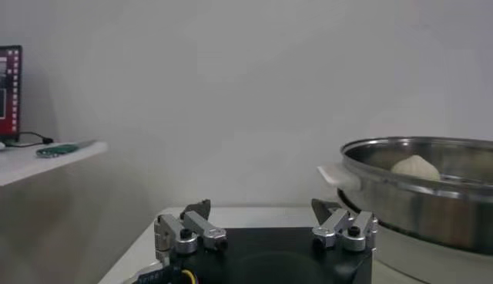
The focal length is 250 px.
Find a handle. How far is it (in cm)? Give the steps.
Position in the image: (341, 180)
Edges: (326, 182), (353, 173)
Span in the image = √((353 − 326)² + (182 − 173)²) = 28 px
Real span ≈ 4.1 cm
Distance from the camera = focal length × real span ÷ span in the image = 250 × 4.1 ÷ 28 = 36.6 cm
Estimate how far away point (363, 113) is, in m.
0.663
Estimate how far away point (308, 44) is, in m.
0.641
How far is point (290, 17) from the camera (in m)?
0.633
